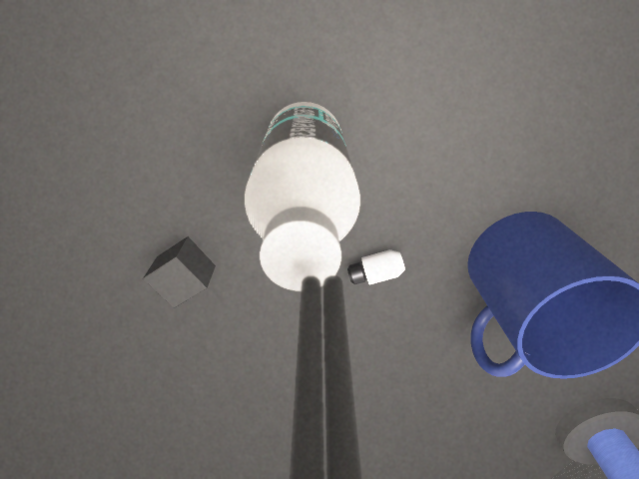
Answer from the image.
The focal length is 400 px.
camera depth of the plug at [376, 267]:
322 millimetres
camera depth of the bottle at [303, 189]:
163 millimetres
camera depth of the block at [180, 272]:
304 millimetres
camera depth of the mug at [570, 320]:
318 millimetres
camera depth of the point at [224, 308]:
365 millimetres
